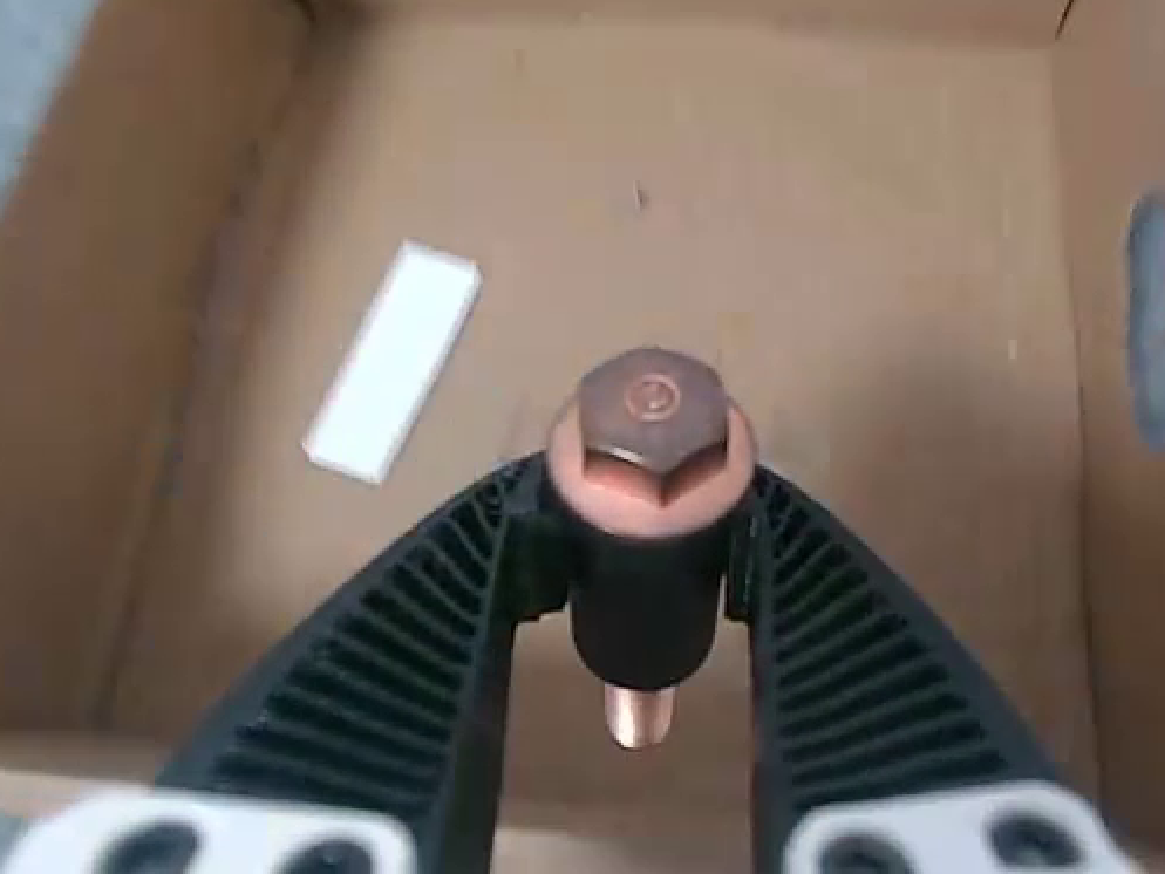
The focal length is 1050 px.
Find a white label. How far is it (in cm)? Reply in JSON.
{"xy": [392, 357], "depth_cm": 22.4}
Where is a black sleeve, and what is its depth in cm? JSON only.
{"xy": [638, 615], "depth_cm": 11.9}
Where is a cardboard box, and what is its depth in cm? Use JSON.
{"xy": [1114, 101], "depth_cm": 21.6}
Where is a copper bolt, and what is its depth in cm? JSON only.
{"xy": [650, 425], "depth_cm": 10.9}
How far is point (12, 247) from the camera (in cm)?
17.0
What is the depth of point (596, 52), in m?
0.261
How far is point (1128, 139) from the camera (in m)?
0.208
